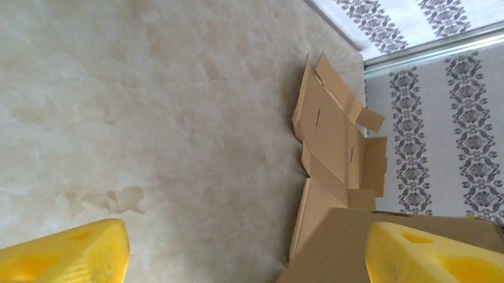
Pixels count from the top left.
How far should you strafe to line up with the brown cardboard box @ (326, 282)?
That's 6.0 centimeters to the right.
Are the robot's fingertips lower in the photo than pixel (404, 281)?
No.
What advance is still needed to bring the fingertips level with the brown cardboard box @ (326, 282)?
About 9.8 centimeters.
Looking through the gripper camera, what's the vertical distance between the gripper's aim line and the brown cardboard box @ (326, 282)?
Should be 14.8 centimeters down.
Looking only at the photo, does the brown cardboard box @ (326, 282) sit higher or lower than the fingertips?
In the photo, the brown cardboard box @ (326, 282) appears lower than the fingertips.
